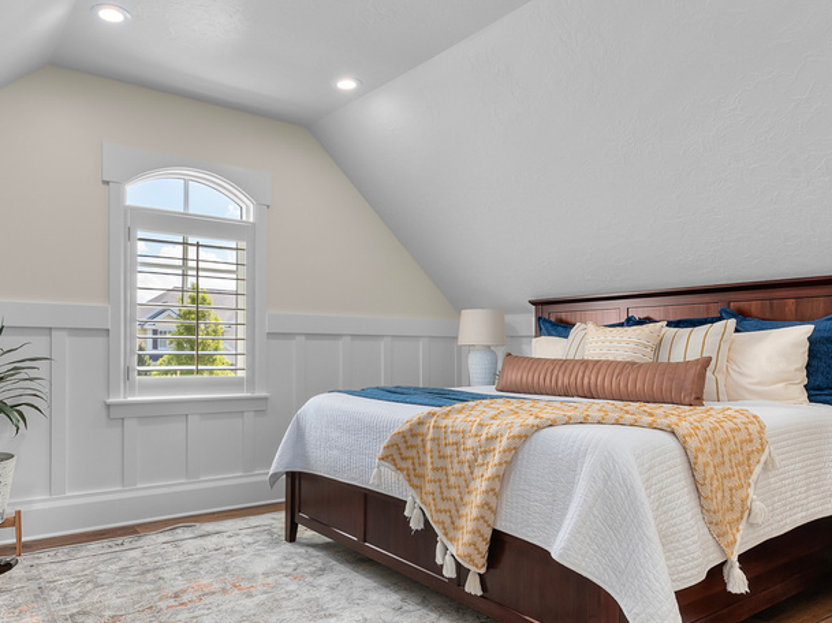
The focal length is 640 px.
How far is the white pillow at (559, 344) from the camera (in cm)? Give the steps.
Edge pixels: (531, 341), (584, 341)
Actual span ≈ 31.3 cm
Apparent span = 584 - 531 = 53 px
Distance = focal length × actual span / apparent span = 640 × 31.3 / 53 = 378.0 cm
